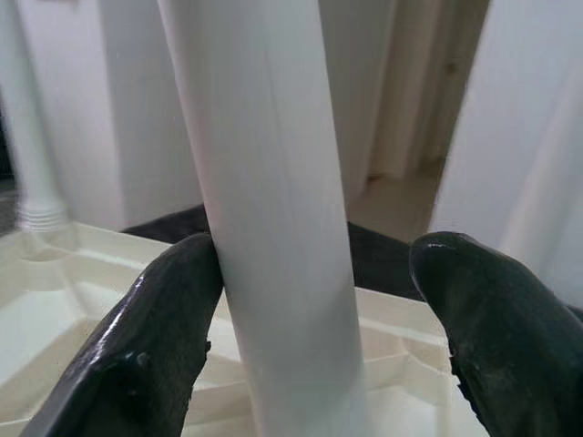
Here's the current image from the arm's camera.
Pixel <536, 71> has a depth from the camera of 358mm.
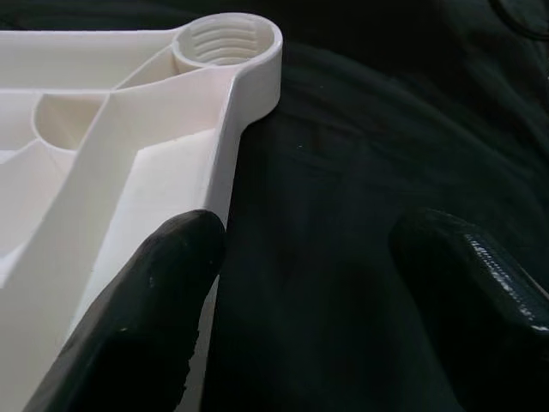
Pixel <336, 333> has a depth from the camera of 107mm.
